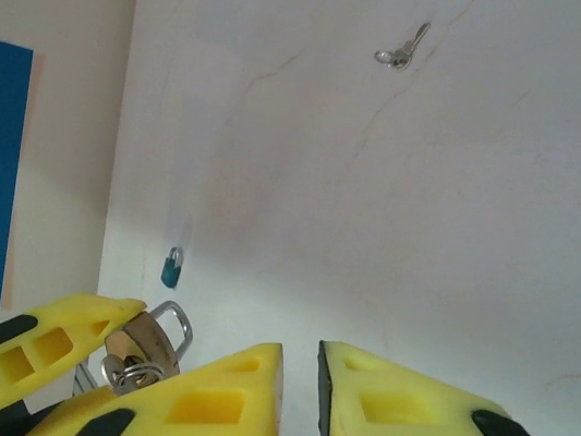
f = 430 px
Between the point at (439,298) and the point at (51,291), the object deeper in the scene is the point at (51,291).
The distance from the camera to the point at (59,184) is 694 mm.
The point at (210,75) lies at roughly 445 mm from the camera.
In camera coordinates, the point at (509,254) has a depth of 188 mm.
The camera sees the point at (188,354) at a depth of 427 mm.
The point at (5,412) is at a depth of 180 mm.
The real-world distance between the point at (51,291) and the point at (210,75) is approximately 484 mm.
